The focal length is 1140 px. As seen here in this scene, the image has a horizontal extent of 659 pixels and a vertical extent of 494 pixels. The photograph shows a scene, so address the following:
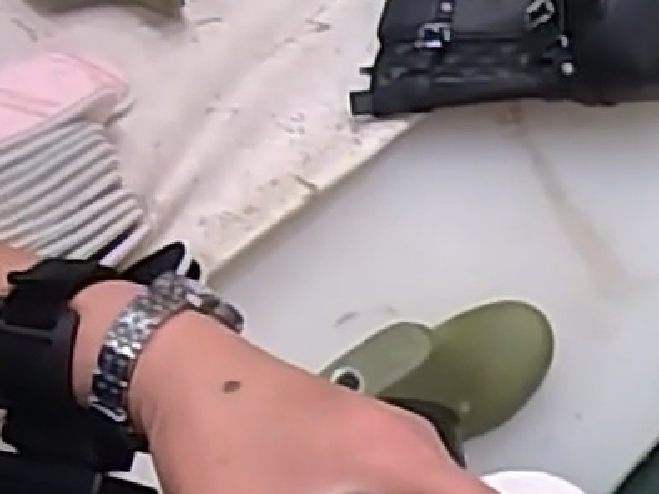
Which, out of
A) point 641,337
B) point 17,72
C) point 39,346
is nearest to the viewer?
point 39,346

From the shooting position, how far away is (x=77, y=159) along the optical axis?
66.6 centimetres

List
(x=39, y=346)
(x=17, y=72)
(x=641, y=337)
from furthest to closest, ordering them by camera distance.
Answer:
(x=17, y=72) → (x=641, y=337) → (x=39, y=346)

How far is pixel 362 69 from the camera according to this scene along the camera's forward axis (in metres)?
0.746

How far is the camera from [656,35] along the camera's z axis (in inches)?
26.82

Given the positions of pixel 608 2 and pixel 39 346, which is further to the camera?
pixel 608 2

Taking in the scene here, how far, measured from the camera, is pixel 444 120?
70.5cm

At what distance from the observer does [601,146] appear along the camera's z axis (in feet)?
2.311

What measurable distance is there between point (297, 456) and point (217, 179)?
15.67 inches

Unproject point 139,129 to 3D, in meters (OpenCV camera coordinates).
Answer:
(-0.123, -0.076, 0.725)

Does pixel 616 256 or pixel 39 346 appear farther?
pixel 616 256

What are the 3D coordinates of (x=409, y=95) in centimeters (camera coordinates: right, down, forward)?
(5.0, -9.4, 71.1)

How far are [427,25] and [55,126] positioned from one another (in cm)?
24.4

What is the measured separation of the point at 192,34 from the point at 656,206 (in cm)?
32.2

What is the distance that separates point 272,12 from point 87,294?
0.455m

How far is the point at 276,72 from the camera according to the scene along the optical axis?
742 mm

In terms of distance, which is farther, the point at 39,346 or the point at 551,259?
the point at 551,259

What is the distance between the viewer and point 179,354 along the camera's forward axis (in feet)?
1.110

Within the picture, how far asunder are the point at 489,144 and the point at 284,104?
13.2 cm

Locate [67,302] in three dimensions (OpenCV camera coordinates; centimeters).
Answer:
(-8.2, 1.7, 35.2)

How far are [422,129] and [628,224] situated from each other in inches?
5.28

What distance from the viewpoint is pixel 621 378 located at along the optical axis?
2.089ft

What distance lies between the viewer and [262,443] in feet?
1.023
